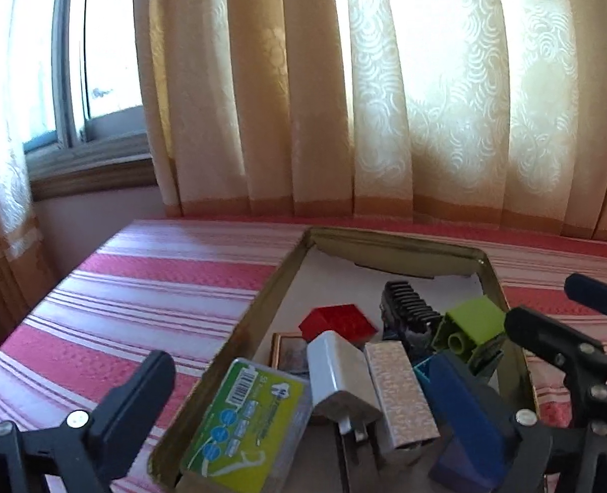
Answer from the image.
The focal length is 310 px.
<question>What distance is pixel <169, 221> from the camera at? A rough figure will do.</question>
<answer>49 centimeters.</answer>
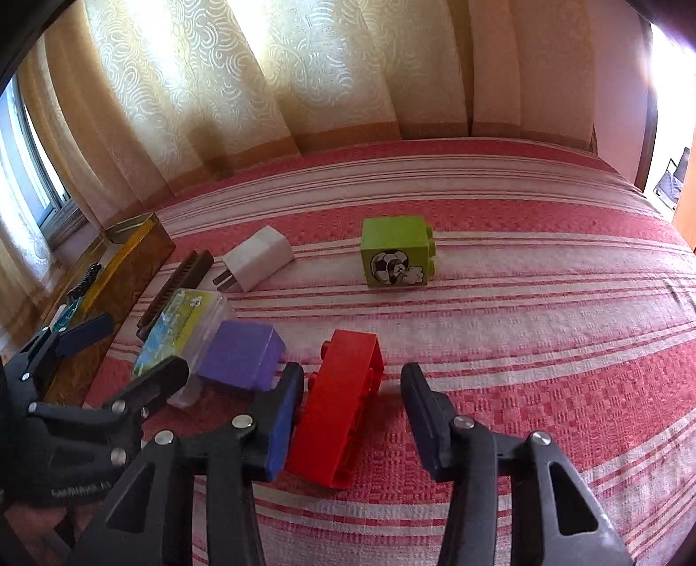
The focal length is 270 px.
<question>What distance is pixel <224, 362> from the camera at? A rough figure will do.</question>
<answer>13 centimeters.</answer>
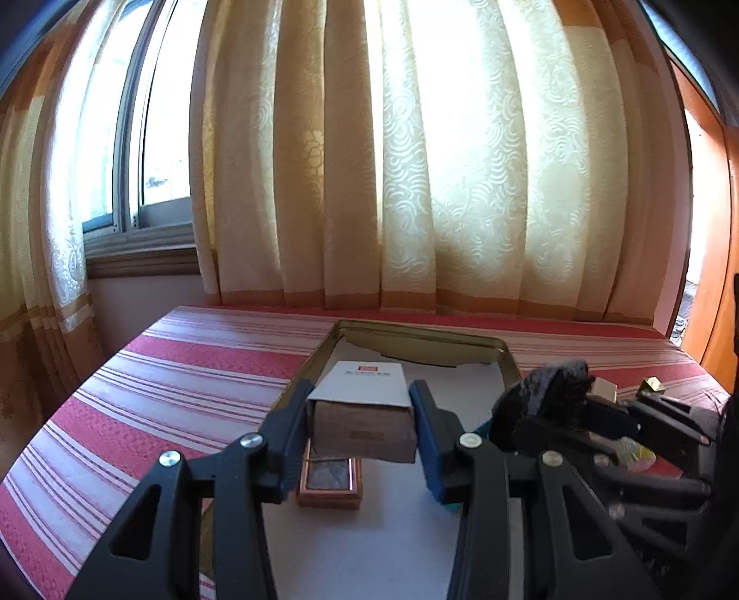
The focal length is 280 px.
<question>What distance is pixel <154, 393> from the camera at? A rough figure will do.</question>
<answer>24 centimeters.</answer>
